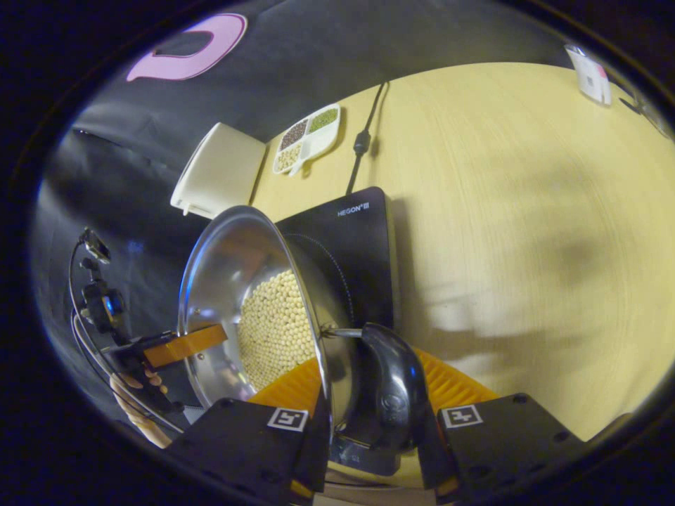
Between the pot at pixel (221, 267) and the cooktop at pixel (358, 232), the lens is nearest to the cooktop.
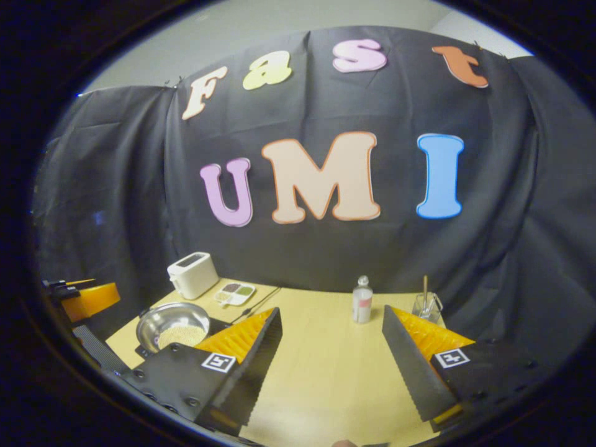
Between the small bottle at pixel (362, 300) and pixel (196, 131), the lens is nearest to the small bottle at pixel (362, 300).
